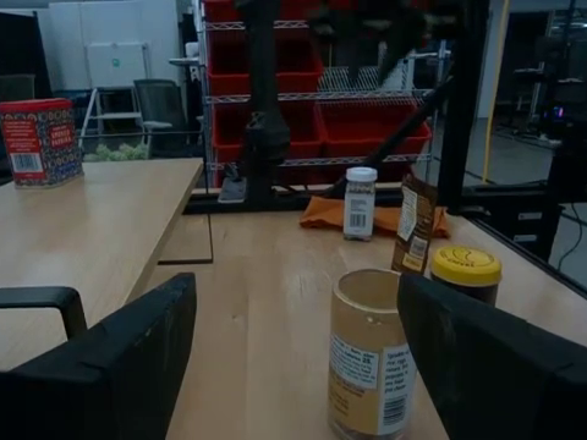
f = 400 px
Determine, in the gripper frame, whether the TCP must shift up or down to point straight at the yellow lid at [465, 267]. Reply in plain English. The gripper should go down.
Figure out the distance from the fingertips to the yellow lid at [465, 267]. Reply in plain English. 22.9 cm away.
